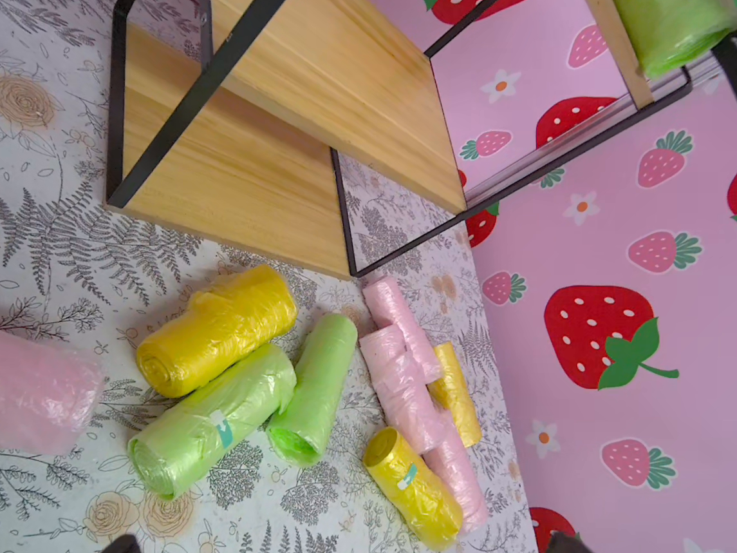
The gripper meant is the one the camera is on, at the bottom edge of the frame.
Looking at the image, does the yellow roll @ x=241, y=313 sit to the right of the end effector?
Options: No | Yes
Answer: No
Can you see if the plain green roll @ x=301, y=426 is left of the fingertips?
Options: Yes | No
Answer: Yes
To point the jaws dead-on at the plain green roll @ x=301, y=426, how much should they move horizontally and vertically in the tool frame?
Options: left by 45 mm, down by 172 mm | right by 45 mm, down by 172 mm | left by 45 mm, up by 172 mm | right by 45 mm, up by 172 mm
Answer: left by 45 mm, down by 172 mm
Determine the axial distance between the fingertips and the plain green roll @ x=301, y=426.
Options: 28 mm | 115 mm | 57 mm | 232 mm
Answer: 232 mm
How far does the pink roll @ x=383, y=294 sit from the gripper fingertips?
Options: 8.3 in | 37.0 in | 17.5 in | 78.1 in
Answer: 17.5 in
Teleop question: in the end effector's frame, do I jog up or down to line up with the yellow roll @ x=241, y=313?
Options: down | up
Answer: down
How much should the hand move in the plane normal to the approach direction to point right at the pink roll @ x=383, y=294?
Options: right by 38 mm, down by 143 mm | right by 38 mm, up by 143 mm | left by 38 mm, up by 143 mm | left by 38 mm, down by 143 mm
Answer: right by 38 mm, down by 143 mm
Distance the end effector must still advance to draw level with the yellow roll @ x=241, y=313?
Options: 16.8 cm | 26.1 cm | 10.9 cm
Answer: 26.1 cm
